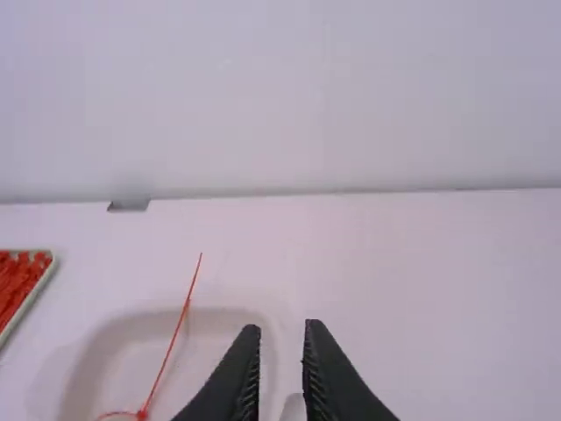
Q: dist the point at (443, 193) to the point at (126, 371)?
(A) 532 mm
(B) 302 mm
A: A
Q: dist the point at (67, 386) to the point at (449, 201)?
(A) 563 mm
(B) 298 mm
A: A
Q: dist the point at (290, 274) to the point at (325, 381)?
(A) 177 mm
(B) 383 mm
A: B
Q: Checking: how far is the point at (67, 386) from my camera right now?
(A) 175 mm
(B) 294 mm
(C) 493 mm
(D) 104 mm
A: B
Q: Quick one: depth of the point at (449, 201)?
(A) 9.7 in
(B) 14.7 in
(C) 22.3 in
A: C
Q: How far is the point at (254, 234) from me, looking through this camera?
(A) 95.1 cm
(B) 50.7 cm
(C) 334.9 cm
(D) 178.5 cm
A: B
